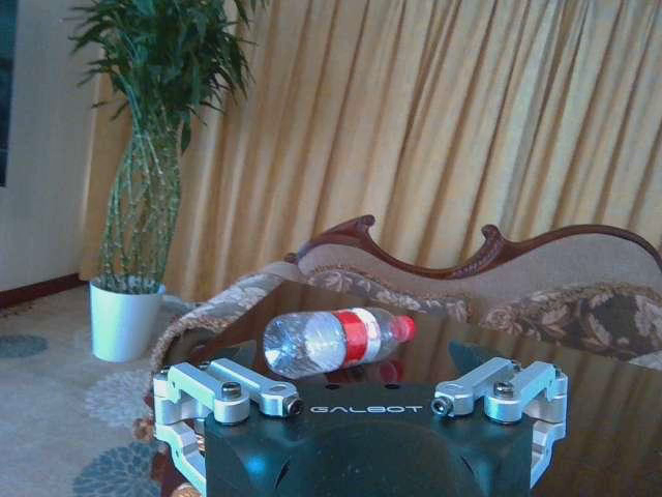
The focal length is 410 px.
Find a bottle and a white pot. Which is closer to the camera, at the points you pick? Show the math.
Bottle: at (306, 344), depth ≈ 38.7 cm
White pot: at (122, 316), depth ≈ 182.4 cm
Depths: 38.7 < 182.4
Closer: bottle
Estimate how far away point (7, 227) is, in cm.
208.0
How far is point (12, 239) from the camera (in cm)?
212.1
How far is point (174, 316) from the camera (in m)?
2.440
